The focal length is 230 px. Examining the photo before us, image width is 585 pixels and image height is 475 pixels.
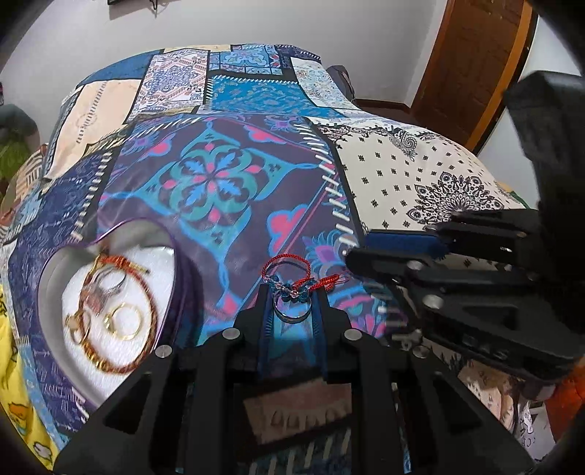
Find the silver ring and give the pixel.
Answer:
(291, 314)

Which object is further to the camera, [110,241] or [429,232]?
[429,232]

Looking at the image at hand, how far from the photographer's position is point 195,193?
0.145 m

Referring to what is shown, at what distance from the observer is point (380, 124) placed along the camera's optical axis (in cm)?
25.7

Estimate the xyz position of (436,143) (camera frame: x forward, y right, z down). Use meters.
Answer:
(0.222, 0.178, -0.115)

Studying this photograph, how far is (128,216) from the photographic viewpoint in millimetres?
127

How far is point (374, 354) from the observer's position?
0.216 feet

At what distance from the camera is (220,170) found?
15.5 centimetres

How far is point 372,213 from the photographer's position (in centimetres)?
18.1

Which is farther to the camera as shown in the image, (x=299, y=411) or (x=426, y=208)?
(x=426, y=208)

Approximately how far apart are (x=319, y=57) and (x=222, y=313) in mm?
767

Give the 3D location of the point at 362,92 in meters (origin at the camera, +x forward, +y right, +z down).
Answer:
(1.511, 0.568, -1.178)

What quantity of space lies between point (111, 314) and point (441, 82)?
86.08 inches

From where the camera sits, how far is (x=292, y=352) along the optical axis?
0.111 m

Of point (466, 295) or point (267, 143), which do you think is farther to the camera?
point (267, 143)

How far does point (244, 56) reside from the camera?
1.490ft

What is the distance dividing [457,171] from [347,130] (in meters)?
0.132

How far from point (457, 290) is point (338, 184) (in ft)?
0.413
